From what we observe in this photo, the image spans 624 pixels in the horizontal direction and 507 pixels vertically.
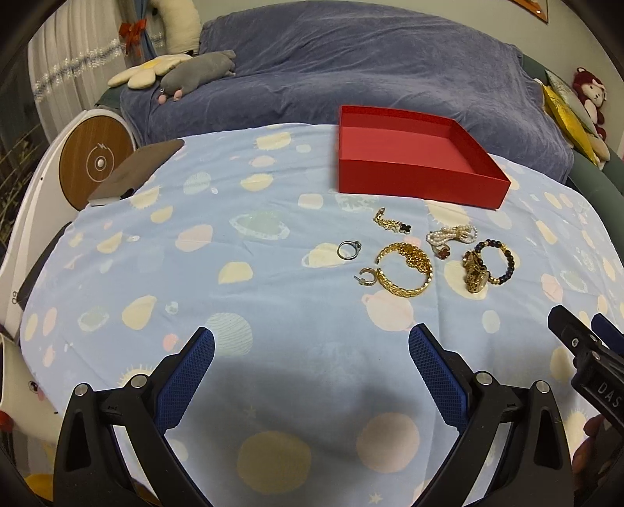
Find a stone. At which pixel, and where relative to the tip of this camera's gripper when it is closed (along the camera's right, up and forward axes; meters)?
(348, 249), offset (0.035, 0.047, 0.106)

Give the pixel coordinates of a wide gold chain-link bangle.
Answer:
[406, 268]

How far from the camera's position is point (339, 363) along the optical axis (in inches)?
6.63

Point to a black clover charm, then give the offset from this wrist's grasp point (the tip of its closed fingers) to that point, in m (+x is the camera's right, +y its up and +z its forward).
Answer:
[405,229], offset (0.102, 0.071, 0.122)

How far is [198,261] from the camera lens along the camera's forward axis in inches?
9.15

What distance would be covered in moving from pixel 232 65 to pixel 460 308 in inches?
58.44

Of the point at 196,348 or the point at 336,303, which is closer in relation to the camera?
the point at 196,348

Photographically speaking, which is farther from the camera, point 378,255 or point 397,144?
point 397,144

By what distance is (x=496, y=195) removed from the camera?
252 mm

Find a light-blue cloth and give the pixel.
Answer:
[242, 304]

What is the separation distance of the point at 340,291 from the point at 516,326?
0.610ft

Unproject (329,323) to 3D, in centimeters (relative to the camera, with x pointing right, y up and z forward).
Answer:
(1.3, -4.9, 18.9)

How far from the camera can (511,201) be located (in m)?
0.282

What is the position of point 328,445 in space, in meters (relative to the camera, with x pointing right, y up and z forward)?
(0.010, -0.125, 0.130)

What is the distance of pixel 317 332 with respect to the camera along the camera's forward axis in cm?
18.5

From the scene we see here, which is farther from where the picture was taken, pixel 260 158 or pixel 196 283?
pixel 260 158

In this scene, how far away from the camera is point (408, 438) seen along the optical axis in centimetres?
12.8

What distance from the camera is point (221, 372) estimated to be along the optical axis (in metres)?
0.163

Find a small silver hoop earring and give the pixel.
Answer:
(366, 277)

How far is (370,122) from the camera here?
41.5 cm

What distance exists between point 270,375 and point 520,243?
338mm

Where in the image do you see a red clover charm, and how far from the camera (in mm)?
(443, 252), 224 mm

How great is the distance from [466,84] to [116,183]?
1418 millimetres
